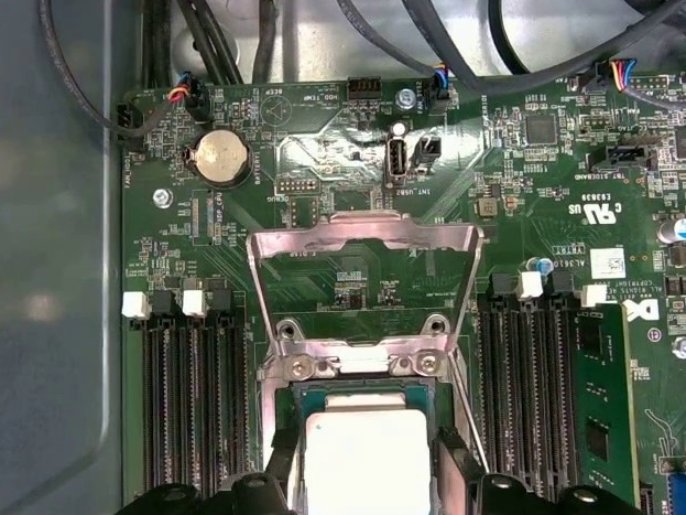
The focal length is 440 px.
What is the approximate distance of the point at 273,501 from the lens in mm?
91

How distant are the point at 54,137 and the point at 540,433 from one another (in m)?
0.190

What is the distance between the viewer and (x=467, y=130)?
169 mm

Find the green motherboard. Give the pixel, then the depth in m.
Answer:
(323, 160), 0.168 m

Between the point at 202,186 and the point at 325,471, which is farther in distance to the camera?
the point at 202,186

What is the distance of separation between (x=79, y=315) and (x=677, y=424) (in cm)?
21.6

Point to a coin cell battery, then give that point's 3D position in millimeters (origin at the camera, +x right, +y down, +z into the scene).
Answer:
(220, 158), at (-45, -37, 163)

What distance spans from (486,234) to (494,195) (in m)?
0.015

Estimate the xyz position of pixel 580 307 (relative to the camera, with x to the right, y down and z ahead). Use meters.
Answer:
(0.083, 0.017, 0.151)

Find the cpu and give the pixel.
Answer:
(366,458)

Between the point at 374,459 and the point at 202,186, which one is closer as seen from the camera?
the point at 374,459

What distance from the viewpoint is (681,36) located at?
181 mm

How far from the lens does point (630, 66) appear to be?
0.496ft

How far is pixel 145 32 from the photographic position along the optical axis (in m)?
0.186

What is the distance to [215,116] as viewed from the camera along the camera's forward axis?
0.170 meters

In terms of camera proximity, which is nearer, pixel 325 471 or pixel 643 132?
pixel 325 471

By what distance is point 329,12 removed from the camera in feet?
0.614

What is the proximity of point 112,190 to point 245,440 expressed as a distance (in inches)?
4.14

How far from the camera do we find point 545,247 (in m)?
0.165

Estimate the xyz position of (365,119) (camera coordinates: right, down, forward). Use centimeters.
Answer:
(0.9, -5.3, 16.9)
